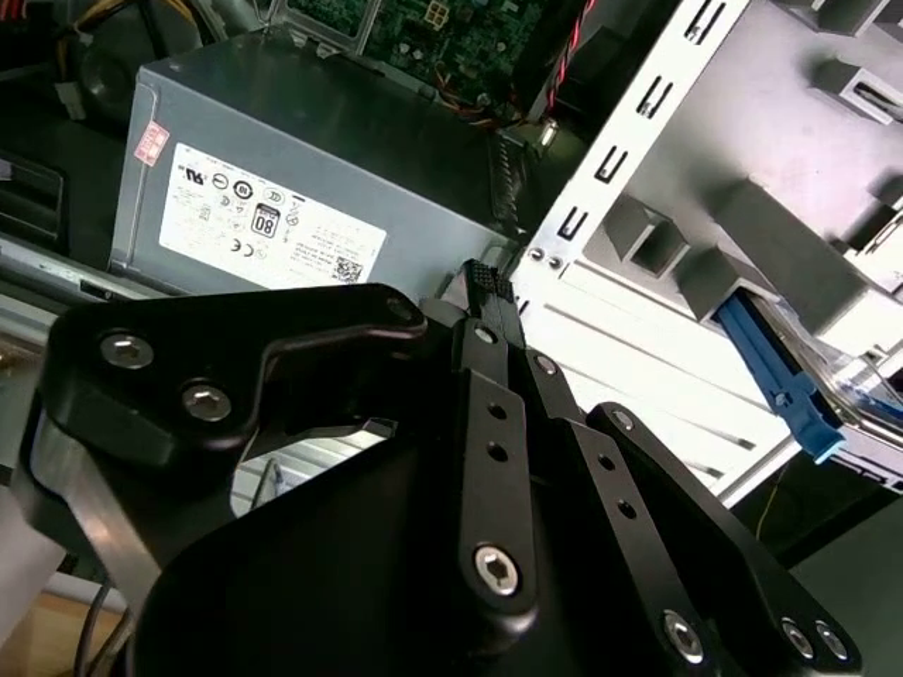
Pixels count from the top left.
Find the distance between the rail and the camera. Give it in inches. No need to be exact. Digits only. 11
